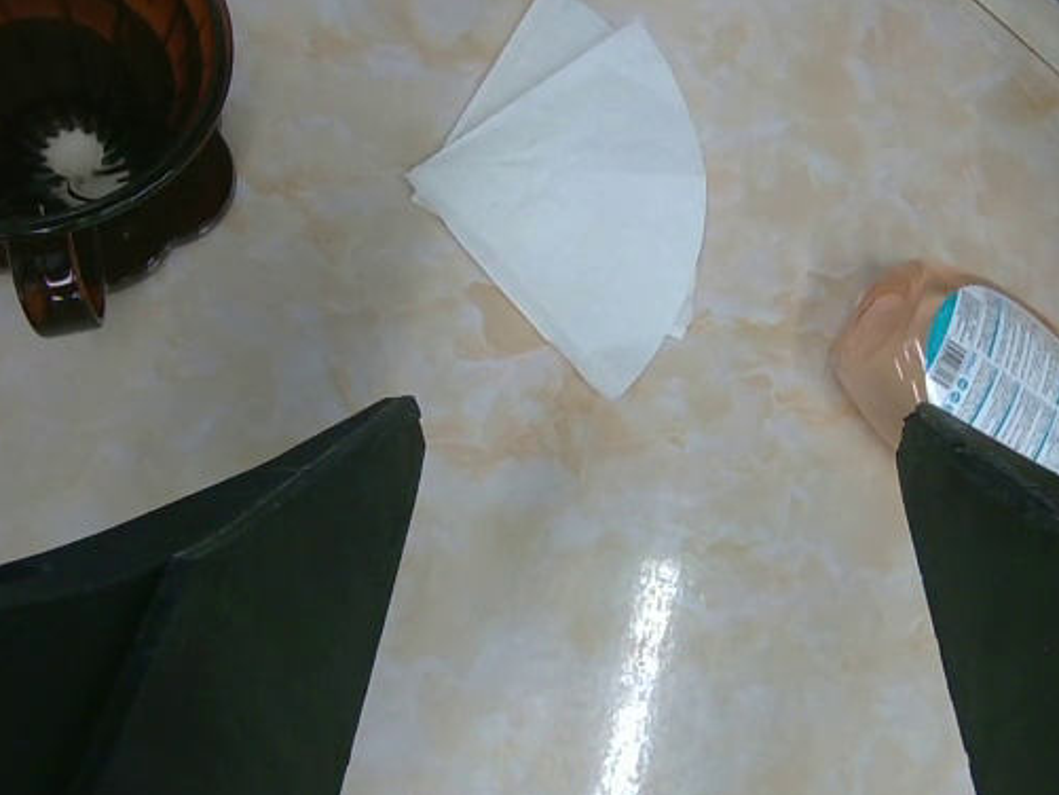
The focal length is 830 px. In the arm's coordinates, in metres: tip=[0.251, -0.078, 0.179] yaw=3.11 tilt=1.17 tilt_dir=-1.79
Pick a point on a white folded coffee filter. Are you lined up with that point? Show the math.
White folded coffee filter: pixel (576, 191)
Where the gripper would land, going straight down: (476, 482)
Offset right in the image ≈ 0.029 m
Offset up in the image ≈ 0.110 m
Image right, in the arm's axes = (cos(yaw), sin(yaw)) = (cos(3.11), sin(3.11)) = (-1.000, 0.032)
Image up, in the arm's axes = (-sin(yaw), cos(yaw)) = (-0.032, -1.000)
Move = offset right × image right + offset up × image up = 0.029 × (-1.000, 0.032) + 0.110 × (-0.032, -1.000) = (-0.033, -0.109) m
Goal = tip + move = (0.251, -0.078) + (-0.033, -0.109) = (0.218, -0.187) m
Length of the move = √((-0.033)² + (-0.109)²) = 0.114 m
Lined up (within 0.02 m)? 0.114 ≥ 0.02, so no
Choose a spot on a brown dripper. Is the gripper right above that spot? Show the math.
Brown dripper: pixel (79, 43)
Where the gripper would land, going straight down: (476, 482)
Offset right in the image ≈ -0.135 m
Offset up in the image ≈ 0.124 m
Image right, in the arm's axes = (cos(yaw), sin(yaw)) = (cos(3.11), sin(3.11)) = (-1.000, 0.032)
Image up, in the arm's axes = (-sin(yaw), cos(yaw)) = (-0.032, -1.000)
Move = offset right × image right + offset up × image up = -0.135 × (-1.000, 0.032) + 0.124 × (-0.032, -1.000) = (0.131, -0.128) m
Goal = tip + move = (0.251, -0.078) + (0.131, -0.128) = (0.382, -0.206) m
Length of the move = √(0.131² + (-0.128)²) = 0.183 m
Lined up (within 0.02 m)? 0.183 ≥ 0.02, so no
